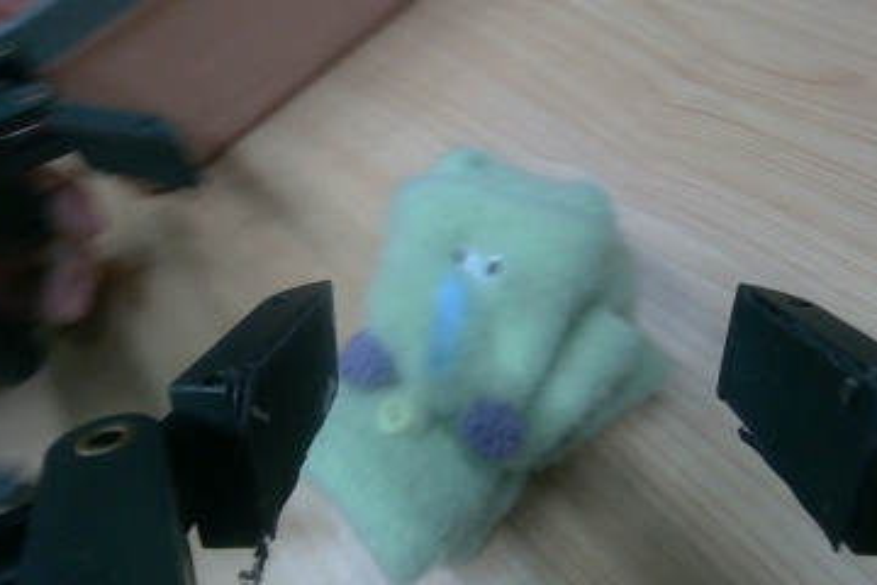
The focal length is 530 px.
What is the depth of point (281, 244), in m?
0.224
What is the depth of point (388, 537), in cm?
12.7
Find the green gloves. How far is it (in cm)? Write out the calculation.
Pixel: (486, 340)
Edges: (312, 476), (615, 215)
Span in the image = sqrt((615 - 312)**2 + (476 - 215)**2) = 400 px
True span ~ 10.7 cm
Distance = focal length * true span / span in the image = 530 * 10.7 / 400 = 14.2 cm
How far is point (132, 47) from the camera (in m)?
0.202
